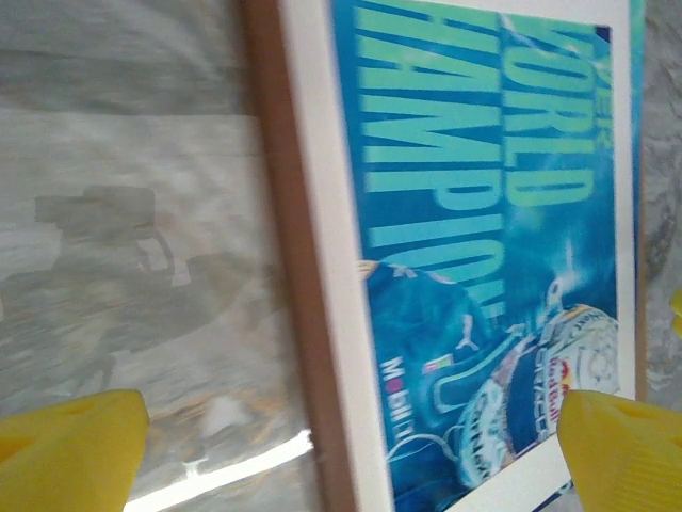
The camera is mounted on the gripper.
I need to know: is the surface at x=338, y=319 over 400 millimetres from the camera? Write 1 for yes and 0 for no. 0
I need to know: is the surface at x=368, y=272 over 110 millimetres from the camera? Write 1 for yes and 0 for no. 1
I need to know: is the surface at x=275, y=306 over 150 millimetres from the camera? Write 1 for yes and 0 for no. 1
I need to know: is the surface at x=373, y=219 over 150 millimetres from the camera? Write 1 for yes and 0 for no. 1
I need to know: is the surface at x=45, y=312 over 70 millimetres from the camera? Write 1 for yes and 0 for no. 1
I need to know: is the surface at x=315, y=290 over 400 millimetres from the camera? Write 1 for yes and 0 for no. 0
